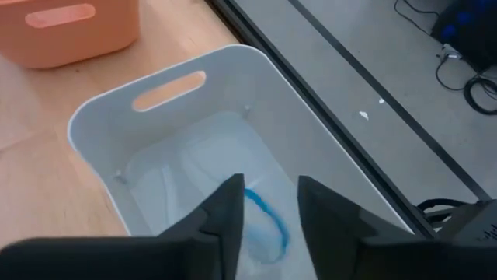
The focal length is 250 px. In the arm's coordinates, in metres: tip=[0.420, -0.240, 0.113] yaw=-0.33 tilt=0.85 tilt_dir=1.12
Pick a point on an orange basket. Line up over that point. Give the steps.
Orange basket: at (57, 32)
Where the gripper would land: (243, 227)
Gap right in the image ≈ -0.163 m
Gap up in the image ≈ 0.139 m
Image right, in the arm's axes = (cos(yaw), sin(yaw)) = (cos(-0.33), sin(-0.33)) = (0.946, -0.324)
Image up, in the arm's axes = (-sin(yaw), cos(yaw)) = (0.324, 0.946)
Move = gap right · image right + gap up · image up = -0.163 · (0.946, -0.324) + 0.139 · (0.324, 0.946) = (-0.109, 0.184) m
New position = tip + move = (0.420, -0.240) + (-0.109, 0.184) = (0.311, -0.056) m
Distance to move = √((-0.109)² + 0.184²) = 0.214 m
Lined up before the move (within 0.02 m)? 0.214 ≥ 0.02, so no
